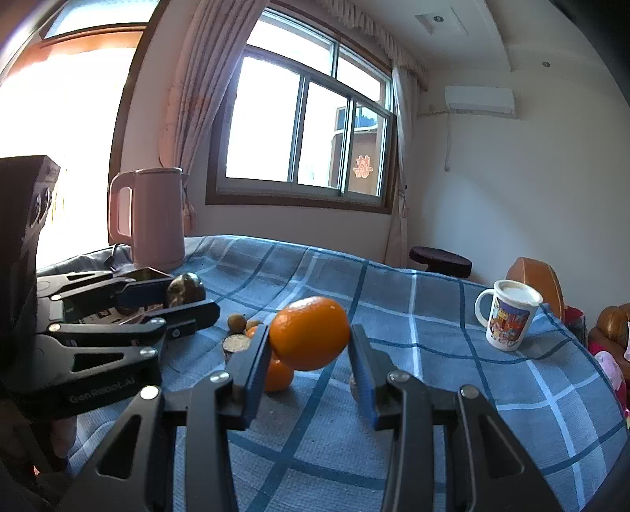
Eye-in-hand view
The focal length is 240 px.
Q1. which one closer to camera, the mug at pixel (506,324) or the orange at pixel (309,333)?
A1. The orange, I think.

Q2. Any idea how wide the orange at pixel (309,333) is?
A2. About 1.5 inches.

